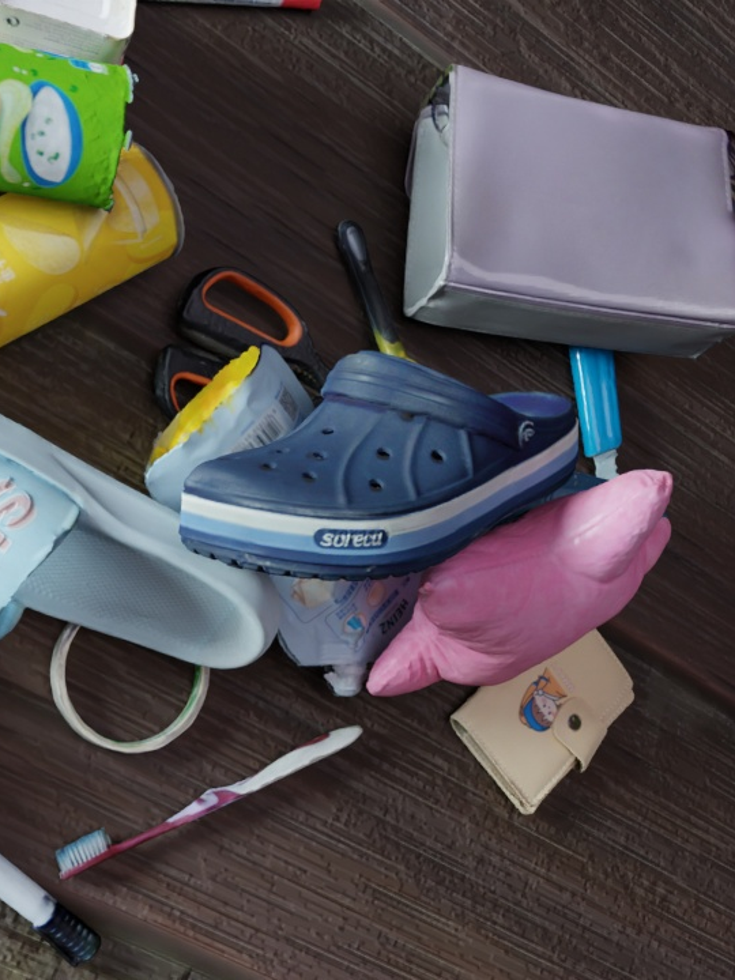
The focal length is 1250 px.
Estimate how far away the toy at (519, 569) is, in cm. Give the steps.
Opposite edges: (365, 685), (669, 521)
Physical size across the line of sight: about 18.3 cm
Size in the image = sqrt((669 - 365)^2 + (685 - 521)^2) = 345 px
Depth = focal length * physical size / size in the image = 1250 * 18.3 / 345 = 66.3 cm
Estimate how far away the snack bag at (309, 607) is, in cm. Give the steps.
Opposite edges: (191, 398), (396, 635)
Physical size across the line of sight: about 16.9 cm
Size in the image = sqrt((396 - 191)^2 + (635 - 398)^2) = 313 px
Depth = focal length * physical size / size in the image = 1250 * 16.9 / 313 = 67.5 cm
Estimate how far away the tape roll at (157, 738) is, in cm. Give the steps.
Opposite edges: (49, 662), (201, 711)
Physical size across the line of sight: about 8.5 cm
Size in the image = sqrt((201 - 49)^2 + (711 - 662)^2) = 160 px
Depth = focal length * physical size / size in the image = 1250 * 8.5 / 160 = 66.4 cm
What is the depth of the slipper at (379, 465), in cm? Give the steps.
Opposite edges: (190, 473), (575, 473)
Physical size across the line of sight: about 19.1 cm
Size in the image = 575 - 190 = 385 px
Depth = focal length * physical size / size in the image = 1250 * 19.1 / 385 = 62.0 cm
